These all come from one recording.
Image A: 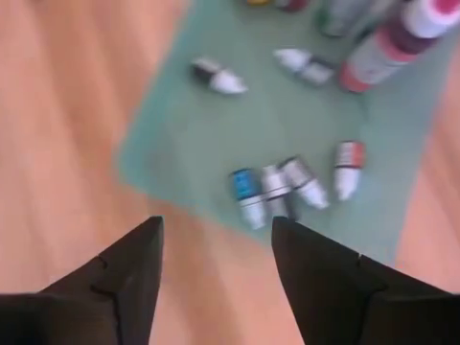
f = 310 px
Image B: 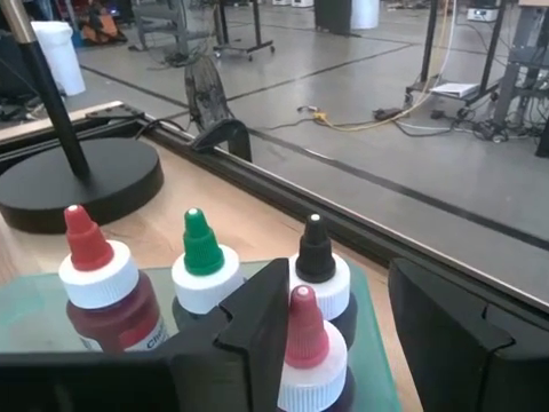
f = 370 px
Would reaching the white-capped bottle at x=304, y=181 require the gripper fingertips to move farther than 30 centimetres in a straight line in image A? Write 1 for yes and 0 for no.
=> 0
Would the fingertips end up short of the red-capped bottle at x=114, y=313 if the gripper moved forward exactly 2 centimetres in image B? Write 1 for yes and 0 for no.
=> 1
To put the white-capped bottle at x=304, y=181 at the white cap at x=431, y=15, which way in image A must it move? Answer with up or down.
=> up
